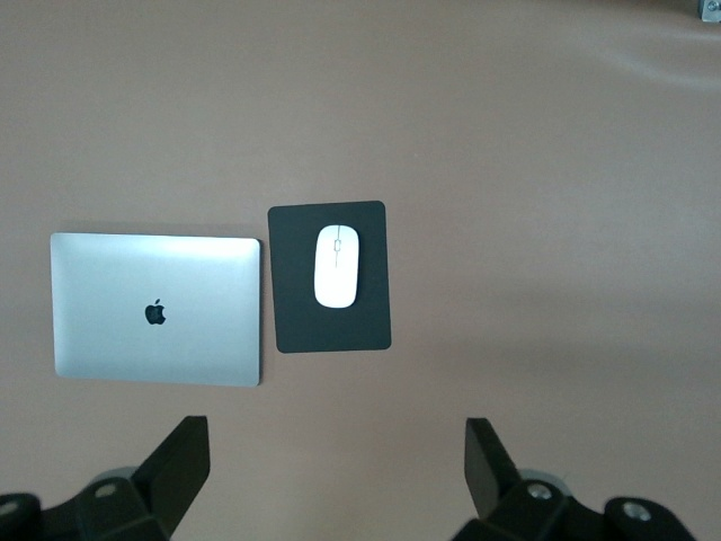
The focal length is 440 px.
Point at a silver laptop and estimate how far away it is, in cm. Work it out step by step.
Pixel: (151, 309)
Opposite edges: (53, 306), (259, 312)
Apparent span = sqrt((259 - 53)^2 + (312 - 306)^2) = 206 px
Actual span ≈ 30.4 cm
Distance = focal length * actual span / apparent span = 440 * 30.4 / 206 = 64.9 cm
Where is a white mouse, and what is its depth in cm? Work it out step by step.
Pixel: (336, 248)
Opposite edges: (334, 307), (338, 226)
Apparent span = sqrt((338 - 334)^2 + (307 - 226)^2) = 81 px
Actual span ≈ 11.1 cm
Distance = focal length * actual span / apparent span = 440 * 11.1 / 81 = 60.3 cm
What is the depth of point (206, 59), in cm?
59.4
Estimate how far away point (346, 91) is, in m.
0.591
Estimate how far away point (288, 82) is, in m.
0.593
